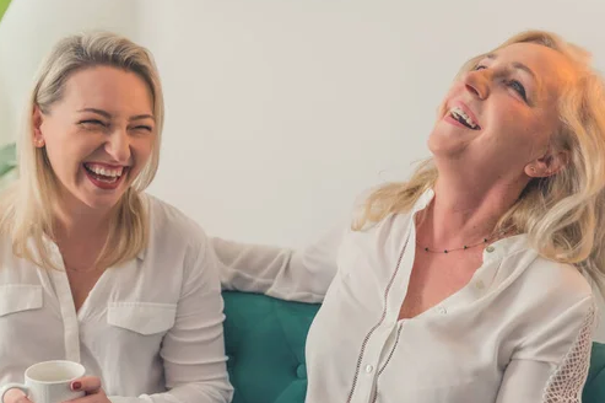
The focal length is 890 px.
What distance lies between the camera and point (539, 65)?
1.59 metres

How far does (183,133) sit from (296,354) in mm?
687

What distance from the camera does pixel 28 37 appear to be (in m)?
2.42

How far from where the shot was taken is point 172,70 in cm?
221

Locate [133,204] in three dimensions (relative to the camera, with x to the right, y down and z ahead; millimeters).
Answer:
(-330, 6, 1724)

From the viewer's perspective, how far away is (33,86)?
162 centimetres

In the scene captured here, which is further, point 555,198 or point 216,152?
point 216,152

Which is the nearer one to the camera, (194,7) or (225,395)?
(225,395)

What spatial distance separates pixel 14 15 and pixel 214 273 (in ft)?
3.63

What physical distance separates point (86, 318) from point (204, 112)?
72 cm

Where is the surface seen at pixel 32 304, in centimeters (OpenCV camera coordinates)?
(-50, 19, 163)

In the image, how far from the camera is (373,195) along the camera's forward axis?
1796 millimetres

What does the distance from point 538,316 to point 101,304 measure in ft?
2.59

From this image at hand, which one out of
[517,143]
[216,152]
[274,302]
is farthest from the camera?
[216,152]

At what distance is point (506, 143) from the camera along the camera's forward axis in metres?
1.56

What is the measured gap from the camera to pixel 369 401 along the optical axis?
61.3 inches

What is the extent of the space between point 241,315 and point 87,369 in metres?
0.35

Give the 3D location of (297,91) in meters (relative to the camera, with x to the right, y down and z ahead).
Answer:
(-0.01, -0.26, 2.09)

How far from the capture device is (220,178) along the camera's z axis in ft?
7.25

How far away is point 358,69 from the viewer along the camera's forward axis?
202 cm

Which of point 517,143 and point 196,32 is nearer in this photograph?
point 517,143

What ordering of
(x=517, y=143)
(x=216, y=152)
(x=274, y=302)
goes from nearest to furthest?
(x=517, y=143) < (x=274, y=302) < (x=216, y=152)

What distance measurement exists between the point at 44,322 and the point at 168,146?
2.38 feet
